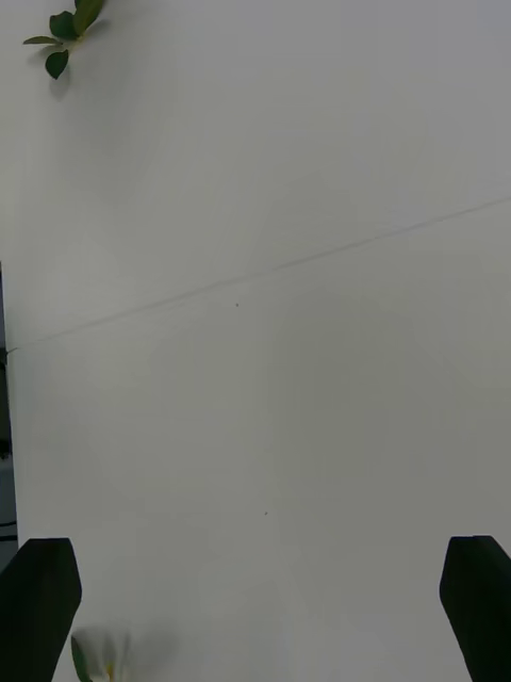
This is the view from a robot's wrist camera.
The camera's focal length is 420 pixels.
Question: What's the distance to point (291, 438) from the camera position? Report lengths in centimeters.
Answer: Somewhere near 32.1 cm.

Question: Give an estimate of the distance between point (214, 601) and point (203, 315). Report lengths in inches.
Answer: I get 8.8 in.

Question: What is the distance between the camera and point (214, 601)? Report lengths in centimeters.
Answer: Point (214, 601) sits about 31.4 cm away.

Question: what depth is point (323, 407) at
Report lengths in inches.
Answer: Around 12.6 in.

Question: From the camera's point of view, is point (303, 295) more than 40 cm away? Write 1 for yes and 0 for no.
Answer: 0

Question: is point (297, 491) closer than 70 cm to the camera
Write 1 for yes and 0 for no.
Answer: 1

